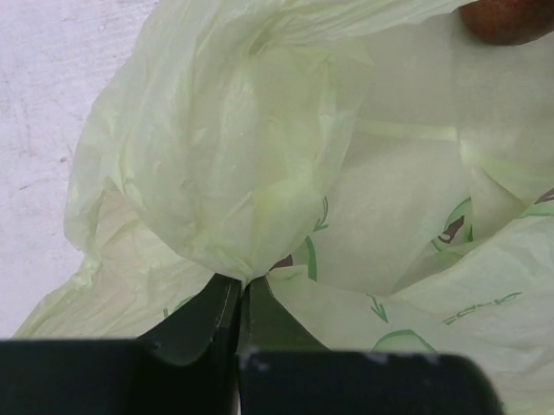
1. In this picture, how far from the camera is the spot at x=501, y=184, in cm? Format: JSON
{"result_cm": 25.3}
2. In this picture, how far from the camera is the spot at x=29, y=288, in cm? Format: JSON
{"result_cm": 24.8}
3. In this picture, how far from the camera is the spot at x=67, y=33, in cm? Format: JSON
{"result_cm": 25.1}
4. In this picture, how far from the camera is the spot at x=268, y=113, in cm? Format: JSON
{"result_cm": 11.8}
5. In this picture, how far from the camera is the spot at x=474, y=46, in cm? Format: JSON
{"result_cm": 25.4}
